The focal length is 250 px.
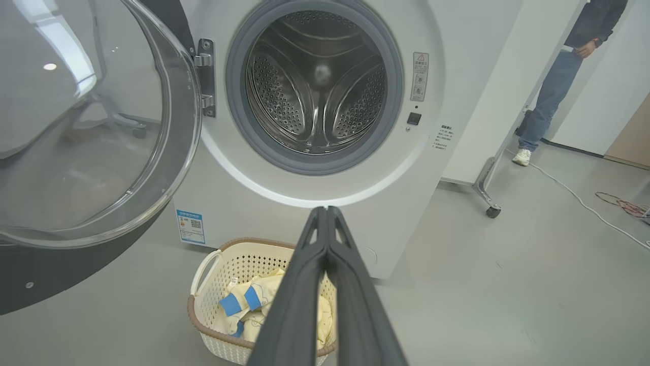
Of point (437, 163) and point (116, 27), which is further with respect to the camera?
point (437, 163)

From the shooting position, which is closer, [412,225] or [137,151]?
[137,151]

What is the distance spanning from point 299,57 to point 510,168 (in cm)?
220.9

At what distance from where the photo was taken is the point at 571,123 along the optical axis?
2.998m

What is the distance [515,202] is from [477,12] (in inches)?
57.09

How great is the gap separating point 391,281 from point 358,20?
2.259ft

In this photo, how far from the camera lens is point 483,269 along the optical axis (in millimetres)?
899

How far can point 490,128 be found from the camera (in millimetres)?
1173

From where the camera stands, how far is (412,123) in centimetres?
49.5

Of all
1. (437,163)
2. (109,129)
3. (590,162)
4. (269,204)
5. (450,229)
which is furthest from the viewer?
(590,162)

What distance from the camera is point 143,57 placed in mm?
311

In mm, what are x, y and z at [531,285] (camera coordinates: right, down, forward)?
(752, 336, 873)

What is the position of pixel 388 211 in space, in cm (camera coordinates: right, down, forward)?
(15.1, 4.1, 59.0)

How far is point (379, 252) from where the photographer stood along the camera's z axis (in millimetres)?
667

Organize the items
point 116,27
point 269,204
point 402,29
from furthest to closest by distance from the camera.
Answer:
point 269,204, point 402,29, point 116,27

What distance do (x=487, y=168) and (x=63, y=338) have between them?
5.525 feet

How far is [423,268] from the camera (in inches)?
33.27

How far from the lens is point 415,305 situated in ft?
2.346

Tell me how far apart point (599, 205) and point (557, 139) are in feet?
6.379

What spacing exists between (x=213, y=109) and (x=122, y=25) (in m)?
0.230

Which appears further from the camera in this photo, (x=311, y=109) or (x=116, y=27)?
(x=311, y=109)

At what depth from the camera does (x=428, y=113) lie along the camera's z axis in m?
0.480

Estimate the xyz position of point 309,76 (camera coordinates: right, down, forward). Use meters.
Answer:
(-0.031, -0.236, 0.495)
